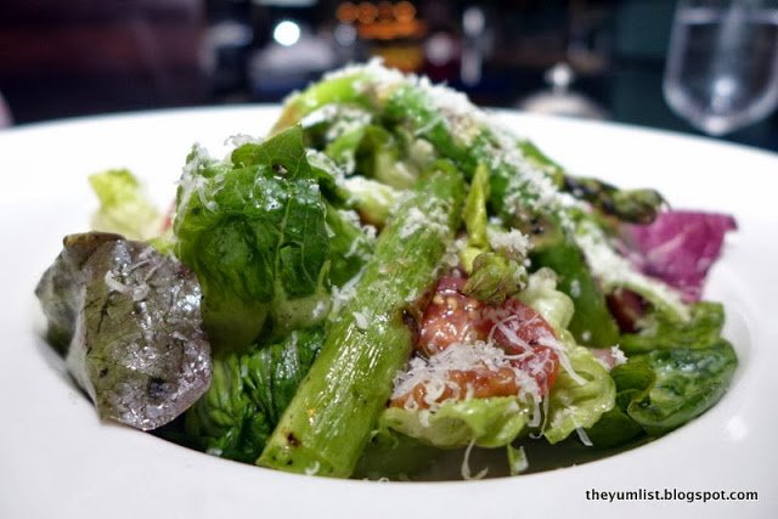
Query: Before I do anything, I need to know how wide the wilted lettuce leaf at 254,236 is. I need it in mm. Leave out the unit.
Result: 43
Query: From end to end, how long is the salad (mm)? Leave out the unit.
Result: 150
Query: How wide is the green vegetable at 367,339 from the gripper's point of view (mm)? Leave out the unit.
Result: 17
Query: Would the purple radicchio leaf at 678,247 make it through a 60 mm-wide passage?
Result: yes
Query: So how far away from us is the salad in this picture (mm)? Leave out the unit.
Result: 244
